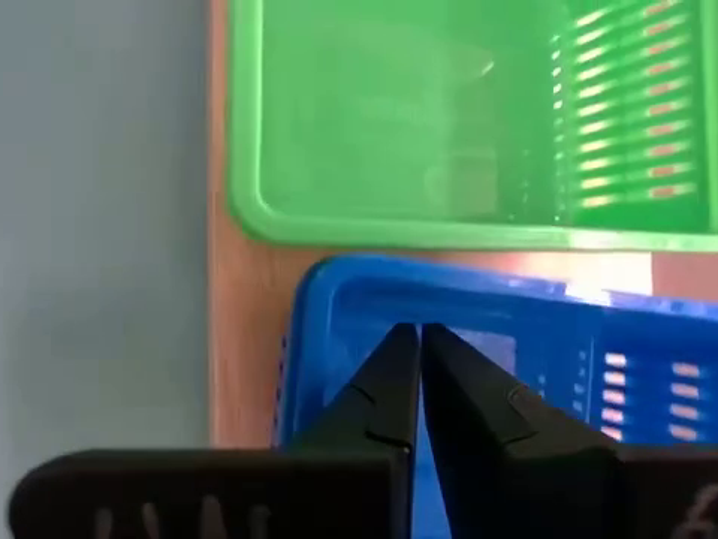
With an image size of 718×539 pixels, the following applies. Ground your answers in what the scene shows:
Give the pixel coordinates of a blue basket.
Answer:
(551,373)

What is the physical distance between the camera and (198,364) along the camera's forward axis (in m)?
0.177

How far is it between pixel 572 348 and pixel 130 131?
0.171 meters

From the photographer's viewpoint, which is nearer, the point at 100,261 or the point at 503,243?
the point at 503,243

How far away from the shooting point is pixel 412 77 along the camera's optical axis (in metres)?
0.172

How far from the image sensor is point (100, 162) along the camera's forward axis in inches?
6.55

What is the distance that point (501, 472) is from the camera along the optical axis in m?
0.061

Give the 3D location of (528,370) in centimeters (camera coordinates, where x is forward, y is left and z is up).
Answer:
(16.8, -6.0, -3.5)

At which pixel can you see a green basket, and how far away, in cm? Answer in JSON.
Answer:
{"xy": [483, 122], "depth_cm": 18.3}

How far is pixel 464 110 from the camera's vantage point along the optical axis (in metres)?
0.180

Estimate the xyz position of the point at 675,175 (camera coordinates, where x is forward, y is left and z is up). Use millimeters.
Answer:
(158, -107, 32)

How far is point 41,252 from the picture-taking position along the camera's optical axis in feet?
0.521

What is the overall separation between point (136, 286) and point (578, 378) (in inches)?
6.18

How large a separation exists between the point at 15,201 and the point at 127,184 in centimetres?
3.2

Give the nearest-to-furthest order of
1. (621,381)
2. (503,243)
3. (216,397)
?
(503,243), (216,397), (621,381)

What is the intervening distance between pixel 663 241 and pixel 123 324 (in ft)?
0.555

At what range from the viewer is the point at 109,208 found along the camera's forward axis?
16.7cm

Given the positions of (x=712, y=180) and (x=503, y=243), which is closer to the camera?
(x=503, y=243)

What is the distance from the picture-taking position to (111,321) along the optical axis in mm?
166
